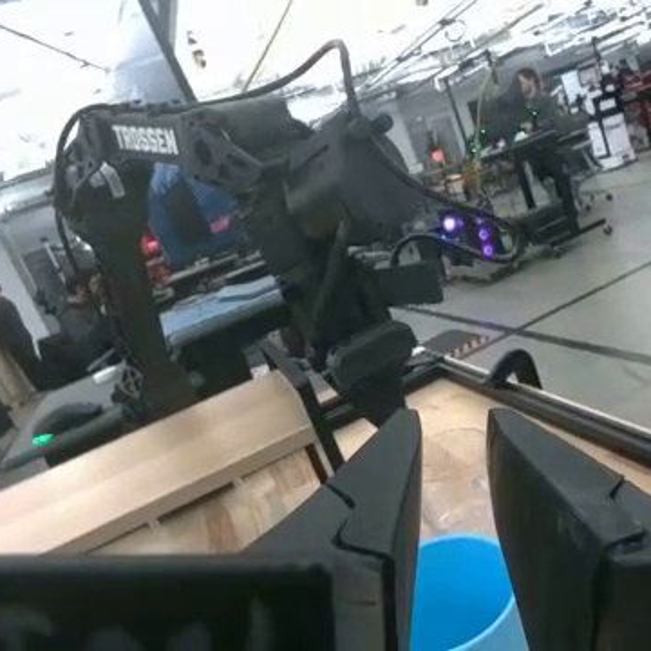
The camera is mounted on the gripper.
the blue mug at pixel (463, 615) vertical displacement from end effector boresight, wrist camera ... Down by 0.213 metres
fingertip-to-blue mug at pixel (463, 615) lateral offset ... Right by 0.027 metres
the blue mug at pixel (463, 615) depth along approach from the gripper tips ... 0.156 metres
